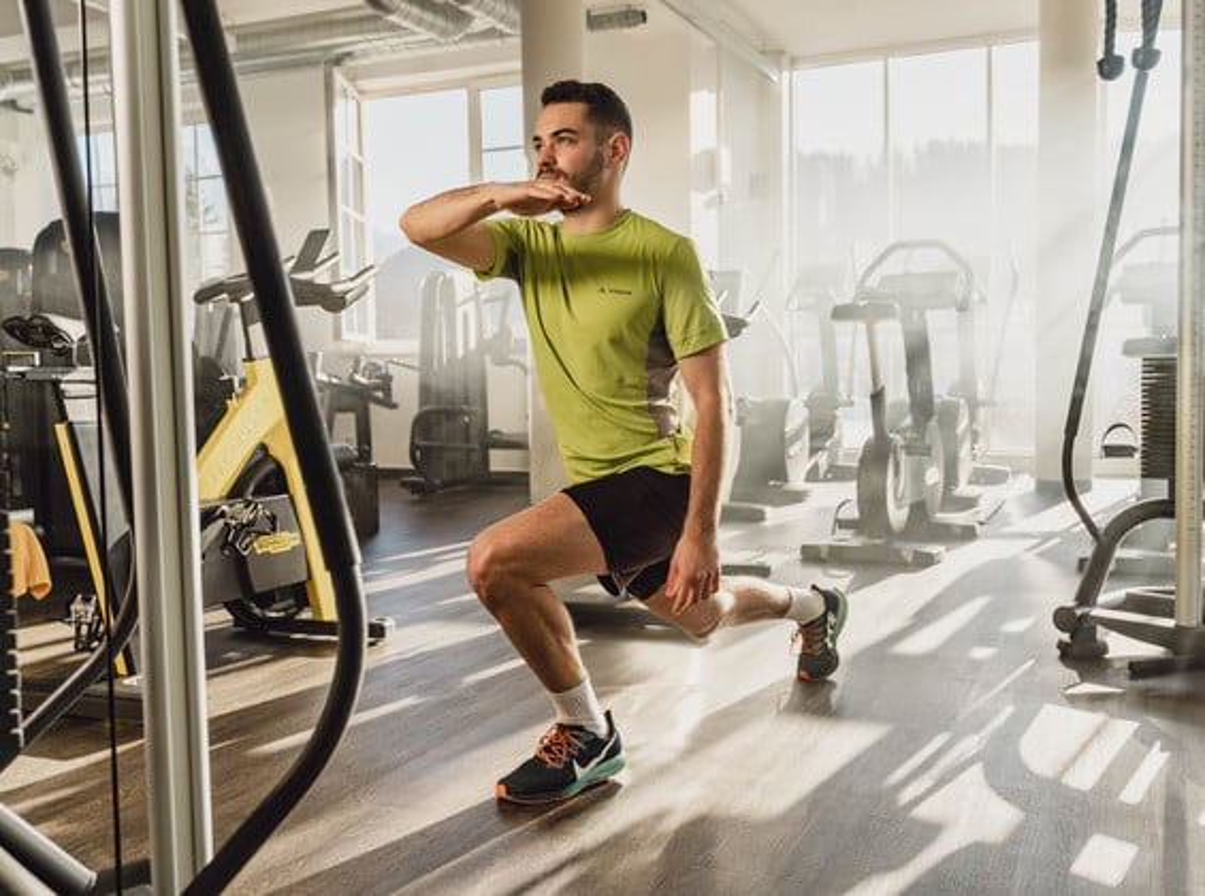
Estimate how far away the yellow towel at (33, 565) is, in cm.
111.2
